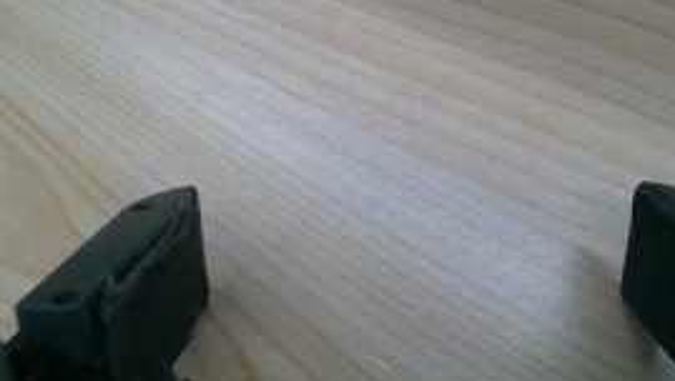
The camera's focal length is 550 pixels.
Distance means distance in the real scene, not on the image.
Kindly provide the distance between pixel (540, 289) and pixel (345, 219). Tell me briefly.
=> Estimated: 4.0 centimetres.
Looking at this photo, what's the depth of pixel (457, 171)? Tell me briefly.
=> Close to 11.5 centimetres.
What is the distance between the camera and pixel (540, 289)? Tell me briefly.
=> Maybe 10.2 centimetres.
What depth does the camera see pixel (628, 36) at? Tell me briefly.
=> Depth: 12.9 centimetres.
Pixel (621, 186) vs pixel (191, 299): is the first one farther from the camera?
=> yep
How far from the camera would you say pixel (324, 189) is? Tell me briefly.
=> It's about 11.5 centimetres away.
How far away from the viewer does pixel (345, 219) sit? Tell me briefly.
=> It's 11.2 centimetres away.
